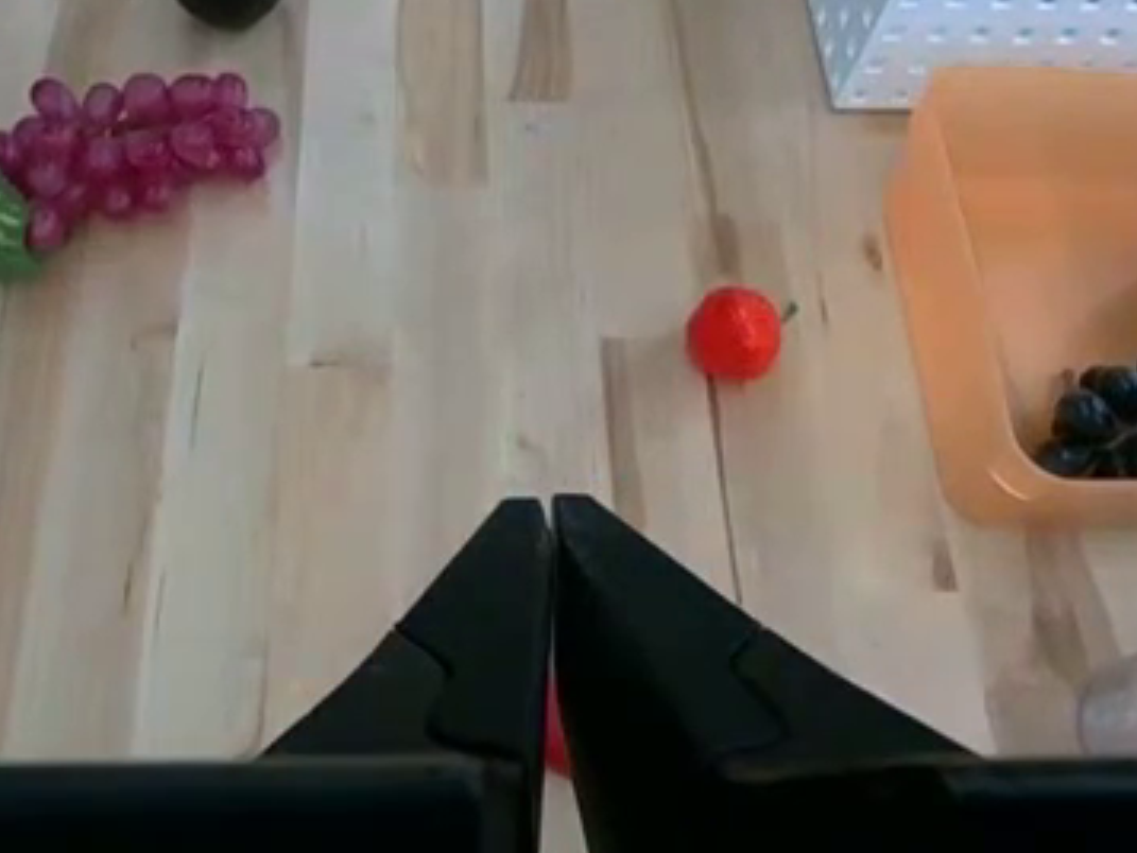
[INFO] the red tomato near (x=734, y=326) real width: 3.6 cm.
